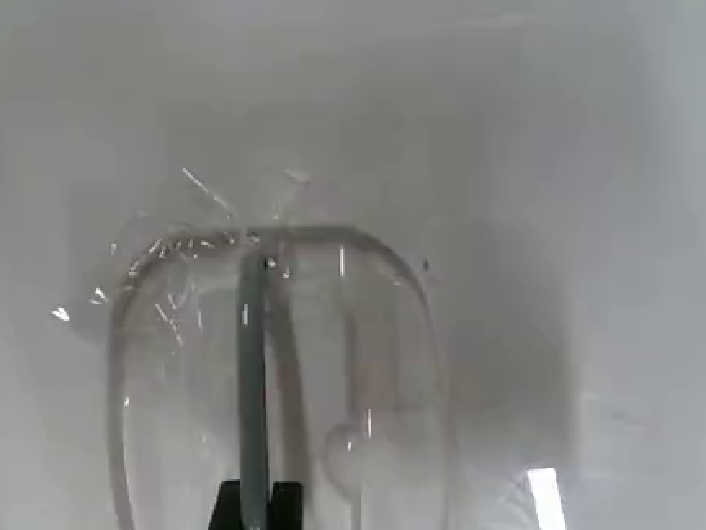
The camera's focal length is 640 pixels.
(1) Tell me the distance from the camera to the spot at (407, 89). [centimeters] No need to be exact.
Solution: 18
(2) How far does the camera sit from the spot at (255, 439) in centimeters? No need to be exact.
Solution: 16
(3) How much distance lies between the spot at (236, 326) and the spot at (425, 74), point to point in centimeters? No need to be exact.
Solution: 9
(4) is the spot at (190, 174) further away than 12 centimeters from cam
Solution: Yes
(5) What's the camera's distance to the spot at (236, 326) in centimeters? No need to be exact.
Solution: 17
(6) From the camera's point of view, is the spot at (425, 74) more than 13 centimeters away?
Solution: Yes
